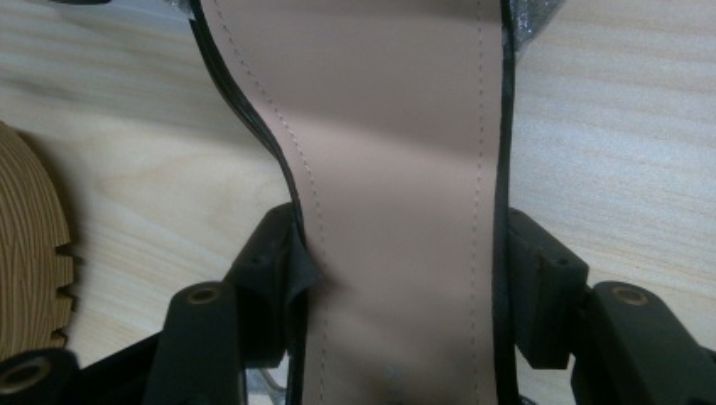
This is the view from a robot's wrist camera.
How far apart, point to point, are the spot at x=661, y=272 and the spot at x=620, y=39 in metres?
0.077 metres
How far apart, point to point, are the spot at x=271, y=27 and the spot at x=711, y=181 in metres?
0.139 metres
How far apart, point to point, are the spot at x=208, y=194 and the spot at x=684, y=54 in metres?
0.171 metres
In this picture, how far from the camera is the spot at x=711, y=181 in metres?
0.115 metres
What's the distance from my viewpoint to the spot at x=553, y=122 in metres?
0.123 metres
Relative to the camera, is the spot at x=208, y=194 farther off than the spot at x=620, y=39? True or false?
true
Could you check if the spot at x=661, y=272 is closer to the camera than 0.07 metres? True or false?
false
